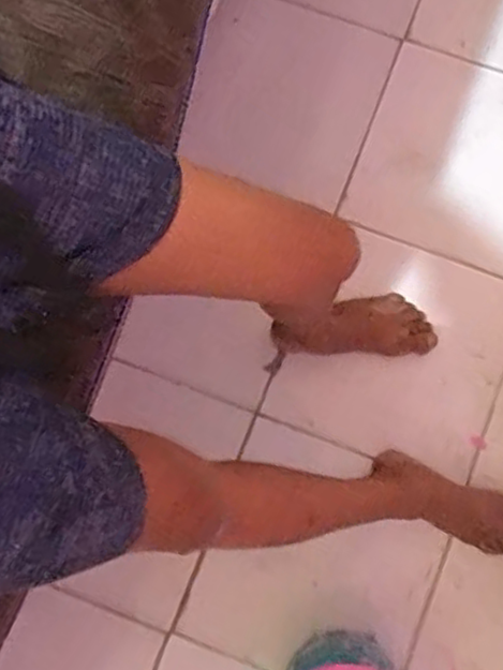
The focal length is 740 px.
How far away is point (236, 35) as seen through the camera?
111.8 cm

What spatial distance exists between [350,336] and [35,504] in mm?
546

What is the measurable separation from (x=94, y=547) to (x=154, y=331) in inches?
19.82

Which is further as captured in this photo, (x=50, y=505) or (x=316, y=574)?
(x=316, y=574)

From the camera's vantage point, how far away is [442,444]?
99.8 centimetres

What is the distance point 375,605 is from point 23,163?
749 mm

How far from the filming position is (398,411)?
101.0cm

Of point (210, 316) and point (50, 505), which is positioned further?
point (210, 316)

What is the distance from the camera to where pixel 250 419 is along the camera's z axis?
3.371ft

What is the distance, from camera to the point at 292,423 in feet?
3.347

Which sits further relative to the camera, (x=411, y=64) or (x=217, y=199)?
(x=411, y=64)

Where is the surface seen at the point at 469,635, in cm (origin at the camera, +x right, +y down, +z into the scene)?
(27.6, 37.8, 94.0)

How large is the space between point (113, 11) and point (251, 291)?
22.7 cm

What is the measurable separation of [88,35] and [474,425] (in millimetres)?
717

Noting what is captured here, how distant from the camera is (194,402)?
1038 mm

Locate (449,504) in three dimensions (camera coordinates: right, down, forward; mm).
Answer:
(253, 215, 939)

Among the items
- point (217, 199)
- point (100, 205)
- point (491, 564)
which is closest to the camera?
point (100, 205)

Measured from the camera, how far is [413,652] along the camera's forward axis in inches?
37.73

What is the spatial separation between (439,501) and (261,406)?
0.871ft

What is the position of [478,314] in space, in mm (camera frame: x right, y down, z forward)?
(323, -29, 1027)

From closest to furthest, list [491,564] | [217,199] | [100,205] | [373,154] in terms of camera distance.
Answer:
[100,205]
[217,199]
[491,564]
[373,154]

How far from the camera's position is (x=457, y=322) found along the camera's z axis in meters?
1.030

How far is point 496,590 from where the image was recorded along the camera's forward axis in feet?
3.070
